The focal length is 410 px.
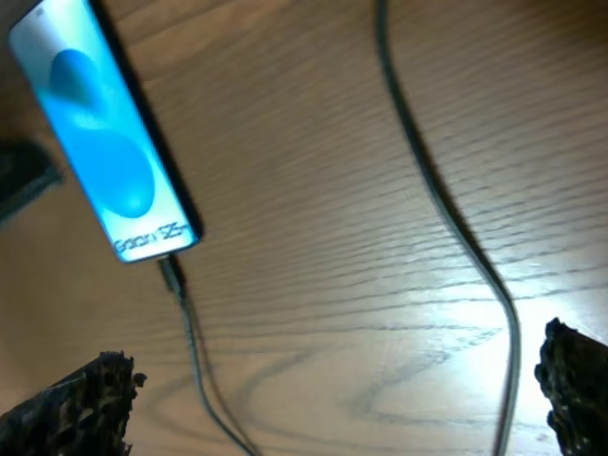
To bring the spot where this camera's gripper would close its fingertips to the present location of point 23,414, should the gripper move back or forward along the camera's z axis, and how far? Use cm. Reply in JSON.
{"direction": "back", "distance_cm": 2.6}

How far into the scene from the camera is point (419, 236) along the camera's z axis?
0.199 m

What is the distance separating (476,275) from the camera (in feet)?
0.639

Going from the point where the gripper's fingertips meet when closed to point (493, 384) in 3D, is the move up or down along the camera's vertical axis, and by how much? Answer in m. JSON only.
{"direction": "down", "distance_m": 0.048}

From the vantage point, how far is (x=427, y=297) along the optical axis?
209 mm

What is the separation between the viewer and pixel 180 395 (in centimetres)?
32.1

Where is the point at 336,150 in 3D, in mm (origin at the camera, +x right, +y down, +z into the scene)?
(16, -38, 200)

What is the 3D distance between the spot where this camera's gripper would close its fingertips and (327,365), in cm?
16.6

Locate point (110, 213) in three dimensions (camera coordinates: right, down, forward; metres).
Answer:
(-0.123, -0.009, 0.267)

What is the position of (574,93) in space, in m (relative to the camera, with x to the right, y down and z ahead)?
(0.104, -0.052, 0.153)

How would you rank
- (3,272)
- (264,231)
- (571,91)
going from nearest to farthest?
(571,91) → (264,231) → (3,272)

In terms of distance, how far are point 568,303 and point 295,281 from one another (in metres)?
0.137

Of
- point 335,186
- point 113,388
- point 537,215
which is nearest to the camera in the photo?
point 113,388

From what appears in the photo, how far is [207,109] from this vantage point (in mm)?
220

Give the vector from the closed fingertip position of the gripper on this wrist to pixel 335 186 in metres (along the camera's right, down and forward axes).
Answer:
(0.012, -0.055, 0.112)

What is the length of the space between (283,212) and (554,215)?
13.0cm

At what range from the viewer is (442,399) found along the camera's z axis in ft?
0.750

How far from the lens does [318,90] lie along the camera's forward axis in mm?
193

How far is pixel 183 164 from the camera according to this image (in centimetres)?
23.9

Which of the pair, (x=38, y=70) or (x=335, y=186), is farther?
(x=38, y=70)

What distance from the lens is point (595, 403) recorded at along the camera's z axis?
7.3 cm

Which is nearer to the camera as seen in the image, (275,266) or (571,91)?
(571,91)

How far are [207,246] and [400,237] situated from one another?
0.119 meters

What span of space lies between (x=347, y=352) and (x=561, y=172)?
5.83 inches

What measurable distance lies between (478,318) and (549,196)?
69 mm

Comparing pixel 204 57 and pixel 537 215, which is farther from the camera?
pixel 204 57

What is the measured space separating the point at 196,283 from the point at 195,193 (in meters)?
0.062
